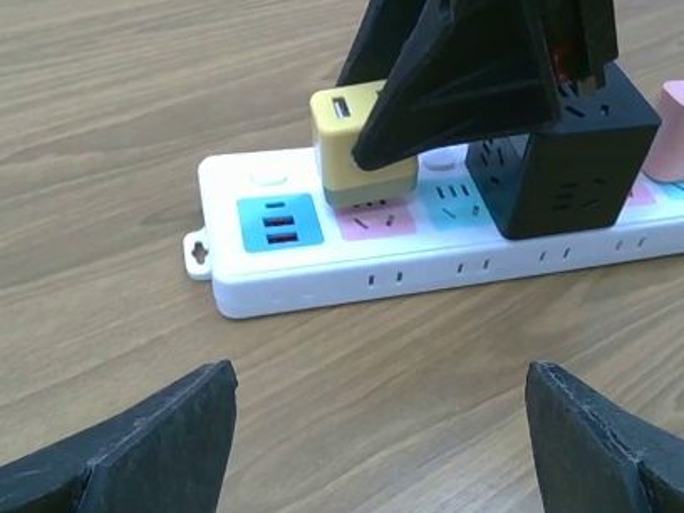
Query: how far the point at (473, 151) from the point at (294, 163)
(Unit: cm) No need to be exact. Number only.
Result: 9
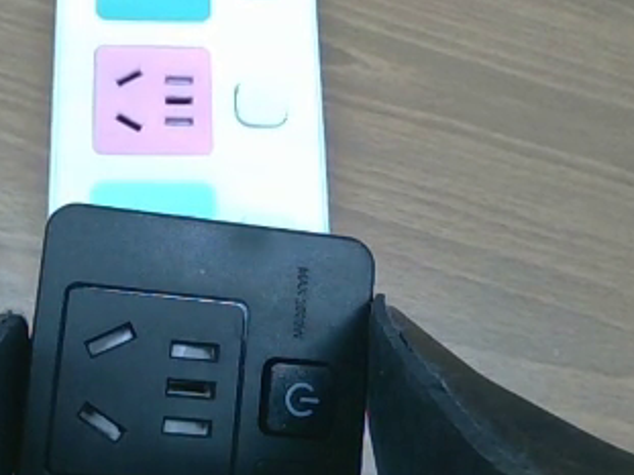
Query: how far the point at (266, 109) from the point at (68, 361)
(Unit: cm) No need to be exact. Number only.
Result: 12
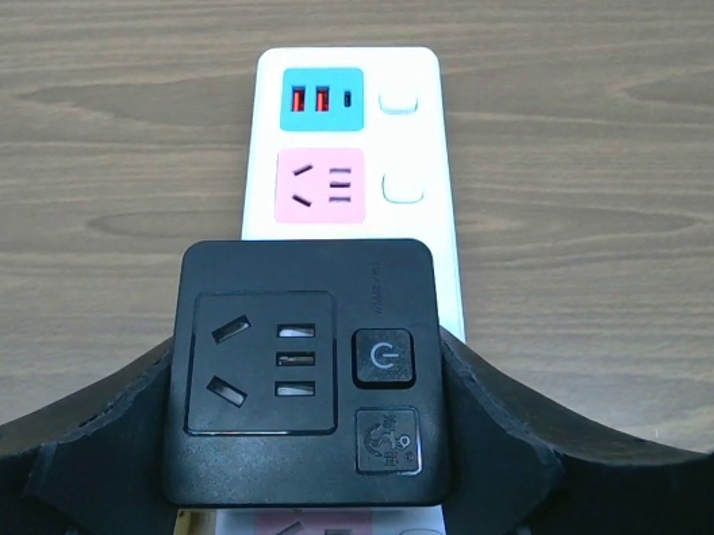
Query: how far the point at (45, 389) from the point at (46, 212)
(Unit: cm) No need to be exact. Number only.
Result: 7
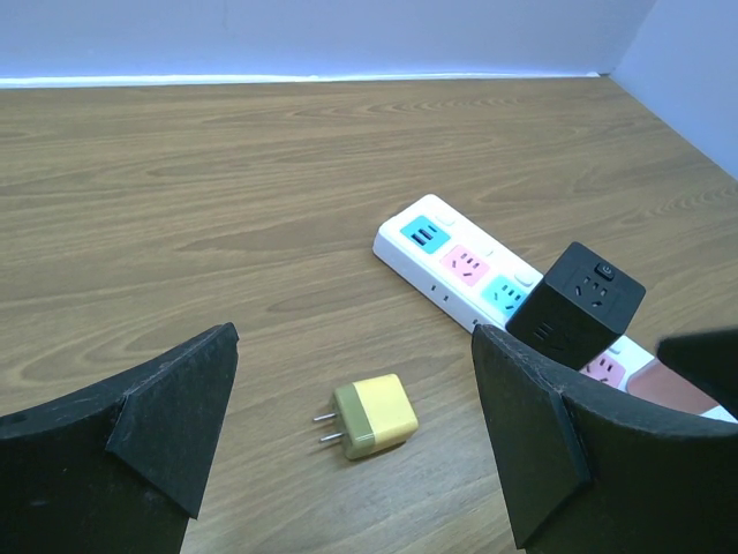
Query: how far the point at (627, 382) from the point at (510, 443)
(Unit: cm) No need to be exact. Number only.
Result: 26
